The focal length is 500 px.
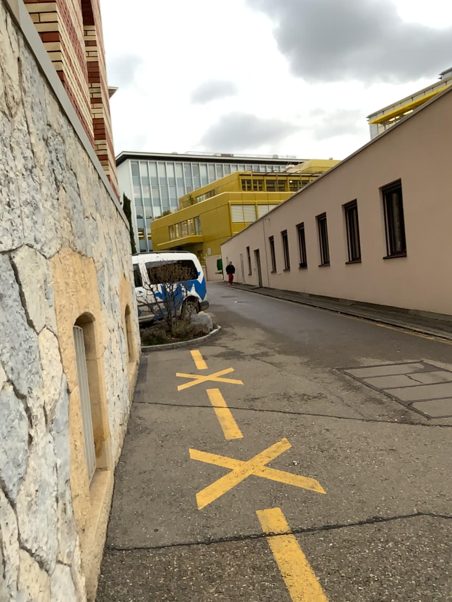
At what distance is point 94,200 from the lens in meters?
3.85

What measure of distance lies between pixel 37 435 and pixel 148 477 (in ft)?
6.41

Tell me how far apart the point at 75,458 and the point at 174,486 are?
120 cm

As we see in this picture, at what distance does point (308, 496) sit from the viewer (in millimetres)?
3043

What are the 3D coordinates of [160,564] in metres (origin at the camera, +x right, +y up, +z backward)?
(-0.32, -1.32, -2.46)

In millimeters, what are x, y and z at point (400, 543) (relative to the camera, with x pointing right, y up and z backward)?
(878, -1248, -2520)

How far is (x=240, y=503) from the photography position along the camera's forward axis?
3.00m

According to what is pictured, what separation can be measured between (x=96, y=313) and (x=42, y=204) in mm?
1527

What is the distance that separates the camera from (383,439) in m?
3.91

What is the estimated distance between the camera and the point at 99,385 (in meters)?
3.30

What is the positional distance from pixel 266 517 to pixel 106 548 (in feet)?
2.83

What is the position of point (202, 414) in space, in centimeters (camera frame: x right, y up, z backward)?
(-22, -116, -489)

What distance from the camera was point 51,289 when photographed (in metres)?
1.96

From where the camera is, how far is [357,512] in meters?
2.83

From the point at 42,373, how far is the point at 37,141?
891mm

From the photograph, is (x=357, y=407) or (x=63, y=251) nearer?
(x=63, y=251)

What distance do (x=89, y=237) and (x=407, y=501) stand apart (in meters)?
2.63

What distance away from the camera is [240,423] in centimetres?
449

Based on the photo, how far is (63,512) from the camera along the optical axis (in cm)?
183
